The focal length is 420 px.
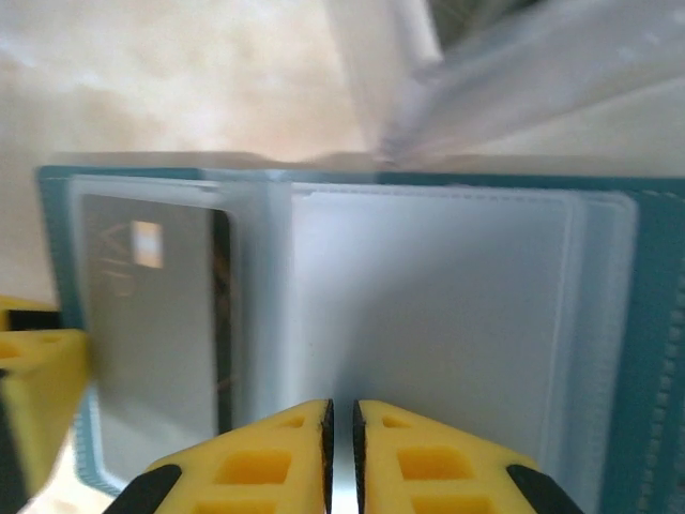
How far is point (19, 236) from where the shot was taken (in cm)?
13.6

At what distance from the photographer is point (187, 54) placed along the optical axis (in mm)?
102

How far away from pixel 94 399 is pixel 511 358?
0.121 metres

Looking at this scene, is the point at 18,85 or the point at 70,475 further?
the point at 70,475

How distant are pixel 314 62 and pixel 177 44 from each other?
38 mm

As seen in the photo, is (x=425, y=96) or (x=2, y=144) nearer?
(x=425, y=96)

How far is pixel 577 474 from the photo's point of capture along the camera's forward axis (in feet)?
0.274

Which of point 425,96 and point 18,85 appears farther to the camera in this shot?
point 18,85

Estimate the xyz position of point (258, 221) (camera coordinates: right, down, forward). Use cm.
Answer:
(-2.0, -1.0, 10.0)

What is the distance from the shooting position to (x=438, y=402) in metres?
0.090

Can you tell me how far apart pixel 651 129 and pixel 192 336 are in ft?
0.346

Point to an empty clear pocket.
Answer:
[428,311]

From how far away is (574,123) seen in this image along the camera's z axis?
0.249 feet

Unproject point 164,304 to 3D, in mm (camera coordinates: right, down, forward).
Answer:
(-45, 11, 107)

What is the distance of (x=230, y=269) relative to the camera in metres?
0.100

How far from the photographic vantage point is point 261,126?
98mm

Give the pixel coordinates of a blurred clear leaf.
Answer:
[503, 75]

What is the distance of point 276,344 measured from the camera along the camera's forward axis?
10.2cm

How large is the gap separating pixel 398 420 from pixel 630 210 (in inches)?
2.21
